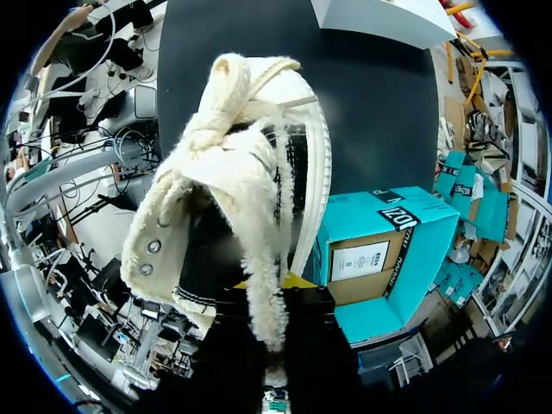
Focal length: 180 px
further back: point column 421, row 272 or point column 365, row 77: point column 421, row 272
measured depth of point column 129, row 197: 85.8 cm
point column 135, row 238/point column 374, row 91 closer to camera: point column 135, row 238
